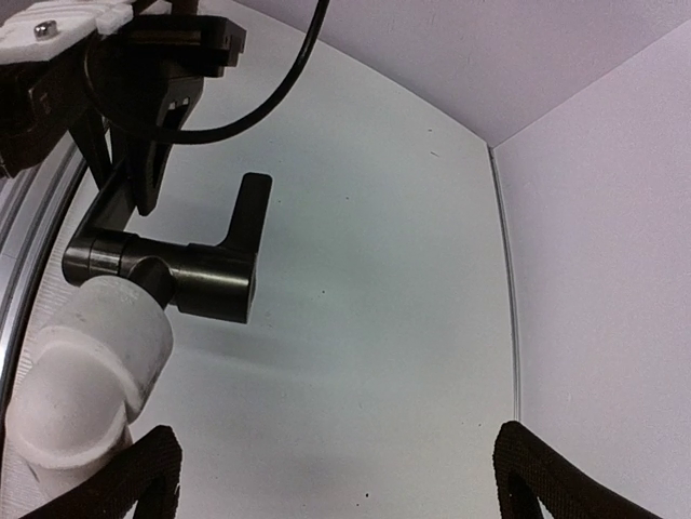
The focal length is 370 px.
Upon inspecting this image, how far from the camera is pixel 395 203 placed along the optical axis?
22.45 inches

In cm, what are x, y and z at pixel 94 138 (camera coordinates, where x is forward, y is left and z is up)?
(14.2, 11.4, 5.7)

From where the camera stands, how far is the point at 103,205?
0.14 m

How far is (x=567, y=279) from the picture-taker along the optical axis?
23.76 inches

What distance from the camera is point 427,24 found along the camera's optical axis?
1.941 ft

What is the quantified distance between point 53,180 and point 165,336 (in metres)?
0.34

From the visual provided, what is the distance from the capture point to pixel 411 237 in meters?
0.56

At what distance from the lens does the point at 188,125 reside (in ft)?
1.39

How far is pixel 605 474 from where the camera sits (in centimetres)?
41.7

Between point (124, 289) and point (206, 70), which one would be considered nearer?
point (124, 289)

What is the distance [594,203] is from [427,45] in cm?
44.5

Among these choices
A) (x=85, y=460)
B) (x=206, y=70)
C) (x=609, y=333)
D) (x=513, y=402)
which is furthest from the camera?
(x=513, y=402)

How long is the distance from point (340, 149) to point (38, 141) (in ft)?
1.64

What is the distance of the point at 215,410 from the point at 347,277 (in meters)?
0.23

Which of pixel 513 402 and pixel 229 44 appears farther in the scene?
pixel 513 402

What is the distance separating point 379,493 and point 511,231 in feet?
1.97

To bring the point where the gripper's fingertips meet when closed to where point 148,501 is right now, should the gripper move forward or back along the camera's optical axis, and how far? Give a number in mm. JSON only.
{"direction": "back", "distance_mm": 17}

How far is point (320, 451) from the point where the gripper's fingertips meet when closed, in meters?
0.32

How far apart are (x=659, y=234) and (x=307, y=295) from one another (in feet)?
1.89

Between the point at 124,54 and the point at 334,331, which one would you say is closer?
the point at 124,54

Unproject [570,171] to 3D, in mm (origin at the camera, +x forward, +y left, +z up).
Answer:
(647, -478, 183)

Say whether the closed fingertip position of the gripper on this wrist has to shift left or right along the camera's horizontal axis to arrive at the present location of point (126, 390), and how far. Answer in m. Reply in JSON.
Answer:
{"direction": "left", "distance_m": 0.055}

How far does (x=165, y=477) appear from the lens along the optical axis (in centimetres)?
8.3

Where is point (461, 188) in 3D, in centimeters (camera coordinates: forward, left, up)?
(69.0, -24.2, 14.0)

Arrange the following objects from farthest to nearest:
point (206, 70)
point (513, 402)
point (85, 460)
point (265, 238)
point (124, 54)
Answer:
1. point (513, 402)
2. point (265, 238)
3. point (206, 70)
4. point (124, 54)
5. point (85, 460)

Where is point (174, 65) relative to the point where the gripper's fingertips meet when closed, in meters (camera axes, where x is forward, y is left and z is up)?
(0.041, 0.072, 0.135)

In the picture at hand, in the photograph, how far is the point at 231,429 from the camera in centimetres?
33.6
